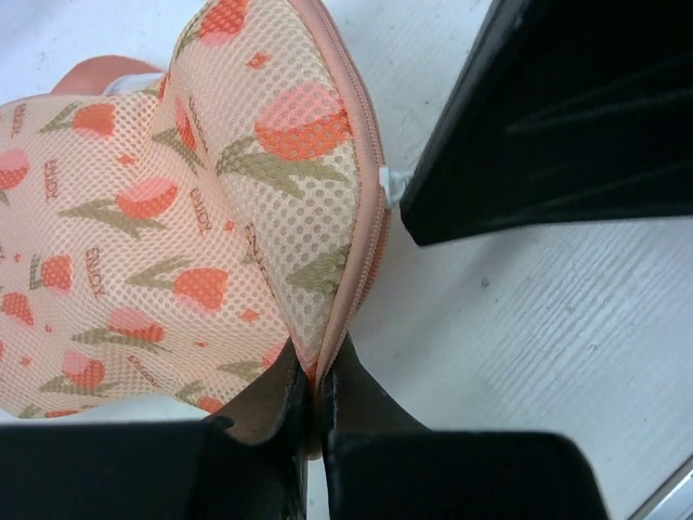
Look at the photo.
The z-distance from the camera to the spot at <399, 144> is 228 mm.
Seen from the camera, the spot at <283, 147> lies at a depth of 118 mm.
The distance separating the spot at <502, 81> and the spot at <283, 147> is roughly 63 mm.
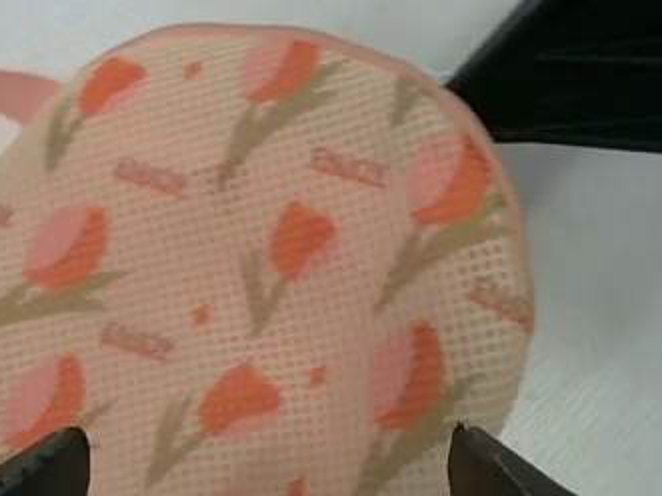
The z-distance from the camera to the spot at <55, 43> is 299 mm.
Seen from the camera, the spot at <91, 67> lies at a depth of 238 mm.
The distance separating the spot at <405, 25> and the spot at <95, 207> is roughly 159 mm.
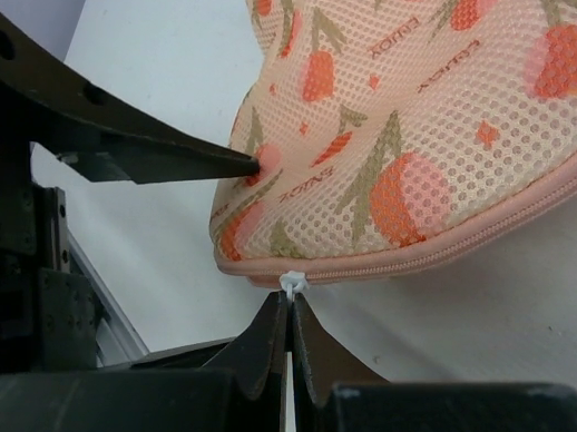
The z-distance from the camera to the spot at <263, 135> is 208 mm.
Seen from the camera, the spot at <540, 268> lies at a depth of 166 mm.
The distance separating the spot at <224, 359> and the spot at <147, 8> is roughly 450 mm.
